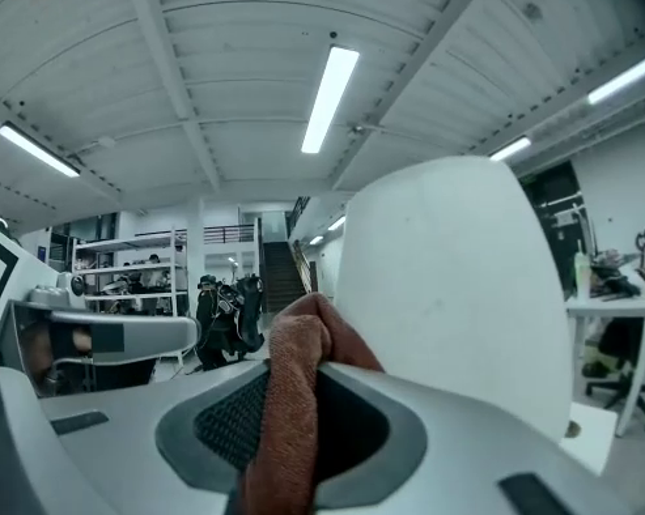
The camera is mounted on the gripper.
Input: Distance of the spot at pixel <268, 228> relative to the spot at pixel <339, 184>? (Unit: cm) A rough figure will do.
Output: Looks like 219cm.
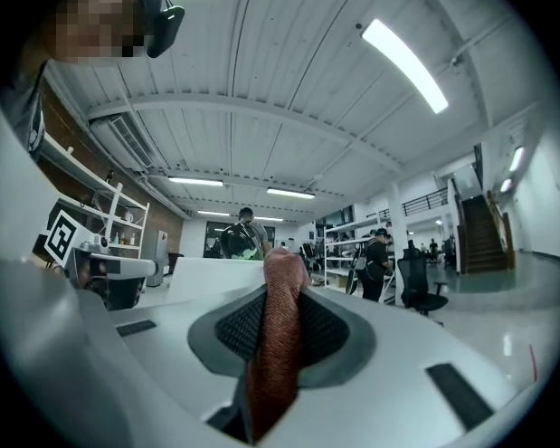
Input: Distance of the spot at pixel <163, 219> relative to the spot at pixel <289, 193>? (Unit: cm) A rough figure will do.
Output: Looks like 466cm.
